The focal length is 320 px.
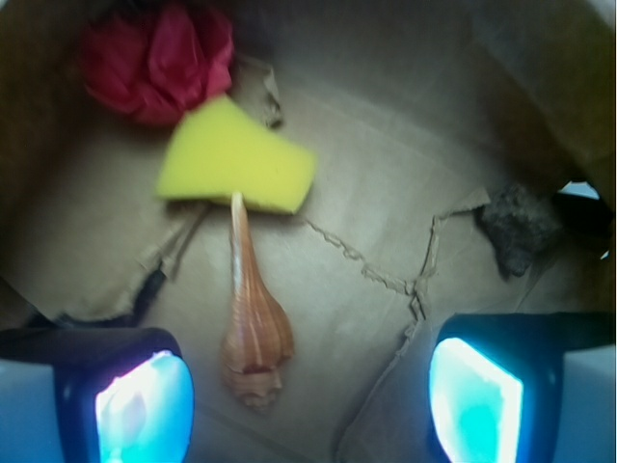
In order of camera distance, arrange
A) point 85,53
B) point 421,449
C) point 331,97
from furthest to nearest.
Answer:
point 331,97
point 421,449
point 85,53

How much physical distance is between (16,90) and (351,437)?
21.9cm

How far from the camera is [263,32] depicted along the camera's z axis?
6.23 inches

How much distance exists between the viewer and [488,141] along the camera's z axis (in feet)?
0.50

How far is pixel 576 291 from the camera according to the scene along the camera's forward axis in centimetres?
13.6

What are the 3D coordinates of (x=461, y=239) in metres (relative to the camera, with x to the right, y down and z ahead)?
(0.082, 0.002, 0.152)

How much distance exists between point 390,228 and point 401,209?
0.035ft

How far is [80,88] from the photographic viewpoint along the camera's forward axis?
15.3 centimetres

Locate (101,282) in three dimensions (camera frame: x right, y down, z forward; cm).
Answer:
(-8.6, 2.0, 13.9)

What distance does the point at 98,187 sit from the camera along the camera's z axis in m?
0.15

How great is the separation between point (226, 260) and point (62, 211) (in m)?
0.08

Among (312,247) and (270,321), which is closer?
(270,321)

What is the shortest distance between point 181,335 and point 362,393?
8.4 cm

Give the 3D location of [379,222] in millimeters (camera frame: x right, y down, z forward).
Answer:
(41, -7, 152)

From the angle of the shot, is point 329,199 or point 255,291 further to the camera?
point 329,199

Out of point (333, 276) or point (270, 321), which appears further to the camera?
point (333, 276)

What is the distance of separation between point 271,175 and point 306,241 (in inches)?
1.57

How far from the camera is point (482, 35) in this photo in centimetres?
11.8

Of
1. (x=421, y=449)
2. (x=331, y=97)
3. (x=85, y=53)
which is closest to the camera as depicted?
(x=85, y=53)

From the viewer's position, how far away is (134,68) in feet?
0.38

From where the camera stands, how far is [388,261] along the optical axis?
0.15m

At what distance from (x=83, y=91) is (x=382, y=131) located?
0.15m

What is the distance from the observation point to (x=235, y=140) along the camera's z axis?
11.9 cm
